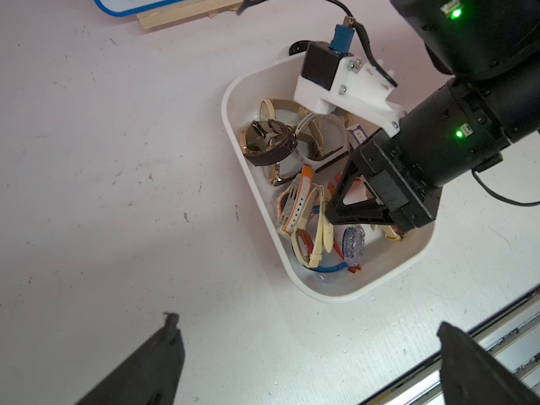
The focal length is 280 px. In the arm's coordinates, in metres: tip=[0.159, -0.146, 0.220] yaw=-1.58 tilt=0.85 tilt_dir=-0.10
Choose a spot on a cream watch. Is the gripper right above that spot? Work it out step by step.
Cream watch: pixel (325, 229)
Going straight down, the gripper lands at: (285, 316)
Error right in the picture ≈ 0.035 m
Error up in the picture ≈ 0.074 m
Picture right, in the arm's axes = (cos(yaw), sin(yaw)) = (cos(-1.58), sin(-1.58)) = (-0.009, -1.000)
Picture up, in the arm's axes = (-sin(yaw), cos(yaw)) = (1.000, -0.009)
Move = error right * picture right + error up * picture up = 0.035 * (-0.009, -1.000) + 0.074 * (1.000, -0.009) = (0.074, -0.036) m
Goal = tip + move = (0.159, -0.146) + (0.074, -0.036) = (0.233, -0.182) m
Distance to move = sqrt(0.074^2 + (-0.036)^2) = 0.082 m
Lined up (within 0.02 m)? 0.082 >= 0.02, so no
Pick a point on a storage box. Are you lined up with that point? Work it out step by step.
Storage box: pixel (337, 296)
Going straight down, the gripper lands at: (285, 316)
Error right in the picture ≈ 0.043 m
Error up in the picture ≈ 0.017 m
Picture right, in the arm's axes = (cos(yaw), sin(yaw)) = (cos(-1.58), sin(-1.58)) = (-0.009, -1.000)
Picture up, in the arm's axes = (-sin(yaw), cos(yaw)) = (1.000, -0.009)
Move = error right * picture right + error up * picture up = 0.043 * (-0.009, -1.000) + 0.017 * (1.000, -0.009) = (0.017, -0.043) m
Goal = tip + move = (0.159, -0.146) + (0.017, -0.043) = (0.176, -0.189) m
Distance to move = sqrt(0.017^2 + (-0.043)^2) = 0.046 m
Lined up (within 0.02 m)? 0.046 >= 0.02, so no
